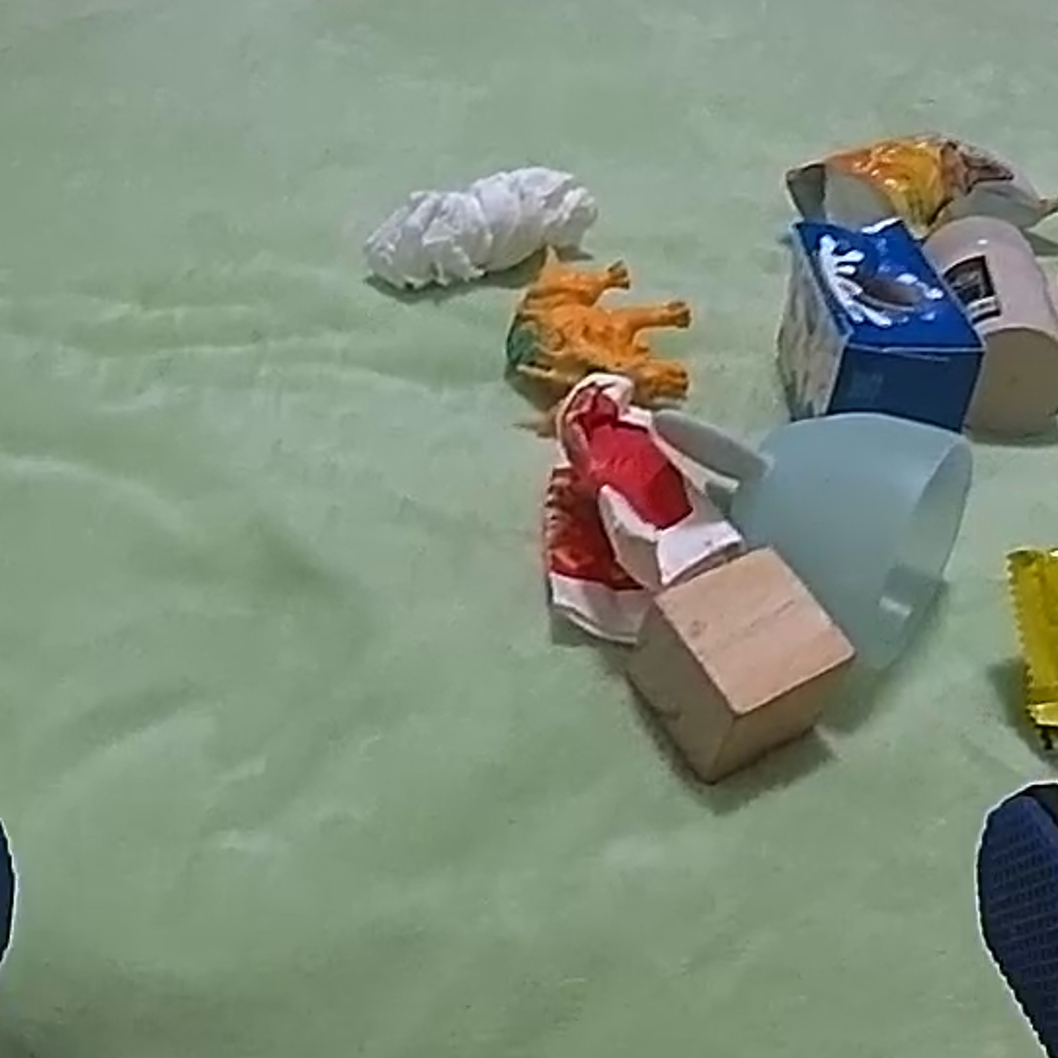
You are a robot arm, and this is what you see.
Q1. The wooden block — how wide is it in reality?
A1. 4.4 centimeters

Q2. Estimate how far from the lens the wooden block is.
A2. 25.7 centimeters

